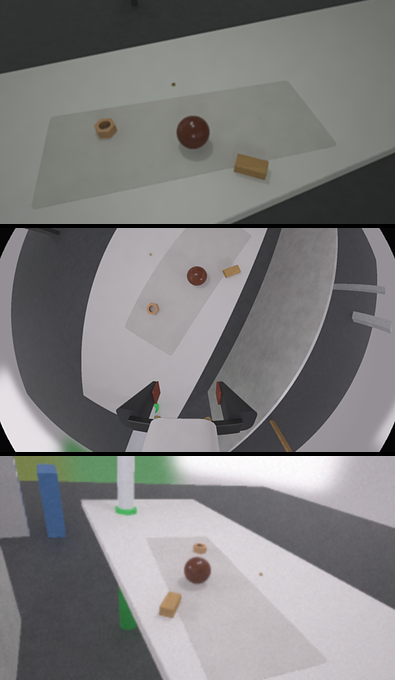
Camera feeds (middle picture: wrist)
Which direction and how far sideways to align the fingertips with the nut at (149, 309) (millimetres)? 156 mm left.
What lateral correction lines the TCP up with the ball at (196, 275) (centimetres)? 1.2 cm right.
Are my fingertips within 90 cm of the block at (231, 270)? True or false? True.
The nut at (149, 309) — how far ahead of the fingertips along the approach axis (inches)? 13.3 in.
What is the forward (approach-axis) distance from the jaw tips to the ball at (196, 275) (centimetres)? 29.0 cm.
